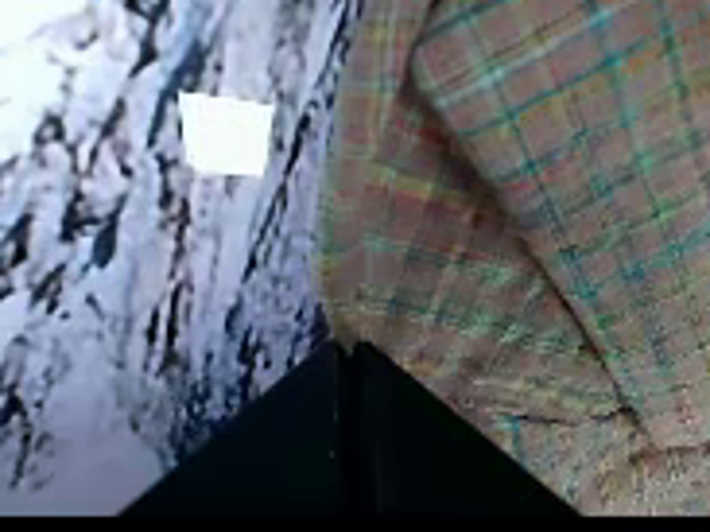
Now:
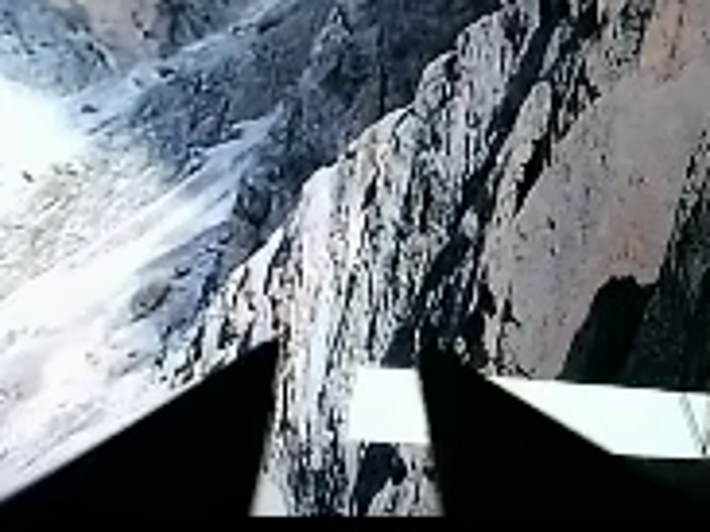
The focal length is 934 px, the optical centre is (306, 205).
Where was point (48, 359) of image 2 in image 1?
out of view
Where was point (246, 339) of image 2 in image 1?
[112, 237]
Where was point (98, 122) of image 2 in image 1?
out of view
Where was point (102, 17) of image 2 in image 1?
out of view
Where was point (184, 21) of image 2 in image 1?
out of view
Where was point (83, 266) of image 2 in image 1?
out of view
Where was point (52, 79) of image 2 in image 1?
out of view
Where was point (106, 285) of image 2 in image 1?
out of view
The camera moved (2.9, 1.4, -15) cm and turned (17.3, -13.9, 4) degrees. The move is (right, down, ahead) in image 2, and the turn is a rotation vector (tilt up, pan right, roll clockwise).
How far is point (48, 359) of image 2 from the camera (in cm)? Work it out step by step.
Match in image 1: out of view, so can't triangulate
Estimated depth: about 30.4 cm
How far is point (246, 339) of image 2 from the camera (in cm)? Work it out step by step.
Match in image 1: (112, 237)
Lens distortion: small
Corrected for the turn = (112, 237) rotated by (-17.3, 13.9, -4) degrees = (351, 535)
Shift in y = 535 - 339 = 196 px
Pixels from centre = 535 - 205 = 330 px
Depth = (focal length * move down - pixels from centre * move ahead) / shift = (934 * 1.4 - 330 * (-15)) / 196 = (1307.6 - (-4950)) / 196 = 6257.6 / 196 = 31.9 cm
